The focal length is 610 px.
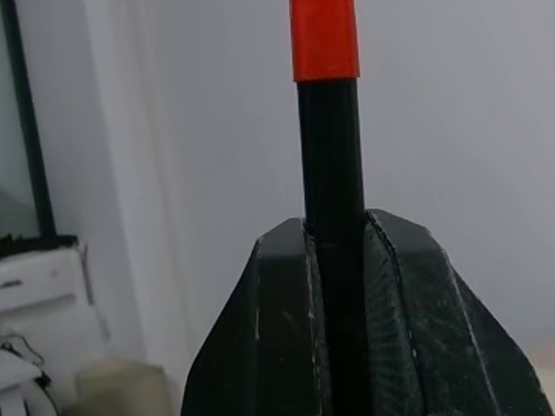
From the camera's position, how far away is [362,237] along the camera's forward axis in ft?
0.30

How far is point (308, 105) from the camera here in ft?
0.30

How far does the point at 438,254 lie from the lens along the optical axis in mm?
79

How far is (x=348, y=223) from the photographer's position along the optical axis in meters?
0.09

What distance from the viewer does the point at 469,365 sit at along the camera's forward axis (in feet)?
0.21

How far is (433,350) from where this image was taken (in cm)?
6.5

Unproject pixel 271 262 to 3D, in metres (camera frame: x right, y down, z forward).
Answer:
(-0.001, 0.007, 0.081)

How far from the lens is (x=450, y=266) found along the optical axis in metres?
0.08

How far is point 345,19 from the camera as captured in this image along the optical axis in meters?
0.09

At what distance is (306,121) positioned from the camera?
93mm

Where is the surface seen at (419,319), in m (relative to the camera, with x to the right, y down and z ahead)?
(0.016, 0.012, 0.068)

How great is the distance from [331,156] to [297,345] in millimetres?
35

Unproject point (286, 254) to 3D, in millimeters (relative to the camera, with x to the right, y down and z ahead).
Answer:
(1, 6, 82)

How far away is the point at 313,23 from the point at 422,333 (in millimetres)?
49
